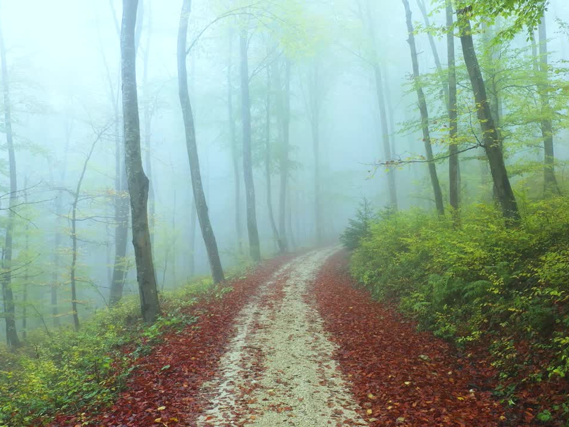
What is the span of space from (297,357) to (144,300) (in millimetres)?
4826

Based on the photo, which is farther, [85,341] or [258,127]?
[258,127]

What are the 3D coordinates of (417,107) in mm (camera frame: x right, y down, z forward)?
(5112, -4074, 13470)

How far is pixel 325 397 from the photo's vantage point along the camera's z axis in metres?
5.31

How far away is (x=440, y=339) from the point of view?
274 inches

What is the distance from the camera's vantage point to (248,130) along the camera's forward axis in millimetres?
22725

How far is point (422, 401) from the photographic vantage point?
487 cm

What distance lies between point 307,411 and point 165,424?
1.80 m

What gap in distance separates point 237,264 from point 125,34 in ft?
50.4

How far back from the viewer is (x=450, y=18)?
544 inches

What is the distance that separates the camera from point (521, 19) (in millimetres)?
6772

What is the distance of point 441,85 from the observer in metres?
12.9

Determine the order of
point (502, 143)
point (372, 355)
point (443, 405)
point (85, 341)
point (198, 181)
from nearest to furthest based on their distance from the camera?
point (443, 405) < point (372, 355) < point (85, 341) < point (502, 143) < point (198, 181)

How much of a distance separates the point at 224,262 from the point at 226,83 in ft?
57.1

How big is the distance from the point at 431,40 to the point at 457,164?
268 inches

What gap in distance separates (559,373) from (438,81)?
1171cm

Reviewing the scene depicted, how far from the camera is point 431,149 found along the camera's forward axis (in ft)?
46.1

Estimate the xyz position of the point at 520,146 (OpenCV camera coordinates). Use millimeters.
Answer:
(8586, -2430, 12497)

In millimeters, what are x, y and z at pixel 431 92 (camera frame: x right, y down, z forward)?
(5521, -4527, 13161)

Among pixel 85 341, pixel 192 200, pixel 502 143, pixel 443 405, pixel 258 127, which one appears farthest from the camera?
pixel 192 200

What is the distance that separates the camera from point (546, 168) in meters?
13.5

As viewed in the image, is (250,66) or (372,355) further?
(250,66)

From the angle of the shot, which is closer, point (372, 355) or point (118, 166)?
point (372, 355)
